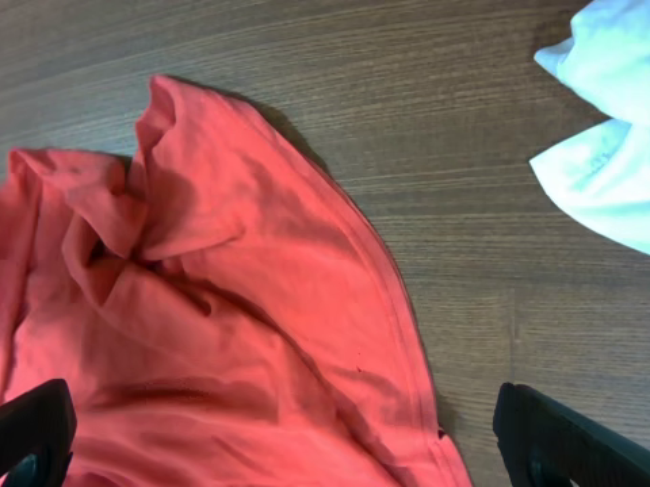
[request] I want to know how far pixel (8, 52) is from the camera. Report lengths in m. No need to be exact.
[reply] 0.36
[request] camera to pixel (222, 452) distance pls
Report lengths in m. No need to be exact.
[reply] 0.33
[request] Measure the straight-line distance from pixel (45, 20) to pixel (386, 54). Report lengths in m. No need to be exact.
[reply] 0.29
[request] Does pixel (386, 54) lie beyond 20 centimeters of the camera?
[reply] yes
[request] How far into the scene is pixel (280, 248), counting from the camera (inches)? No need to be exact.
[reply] 12
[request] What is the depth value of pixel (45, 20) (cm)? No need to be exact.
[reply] 34
